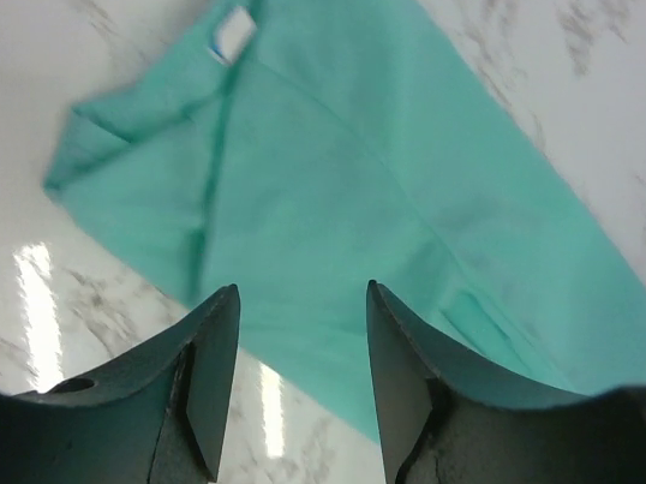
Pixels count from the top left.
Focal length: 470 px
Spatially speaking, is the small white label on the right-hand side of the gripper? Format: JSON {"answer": false}
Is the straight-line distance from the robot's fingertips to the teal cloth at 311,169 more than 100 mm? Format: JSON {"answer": true}
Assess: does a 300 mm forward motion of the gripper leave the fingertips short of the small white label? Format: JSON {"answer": false}
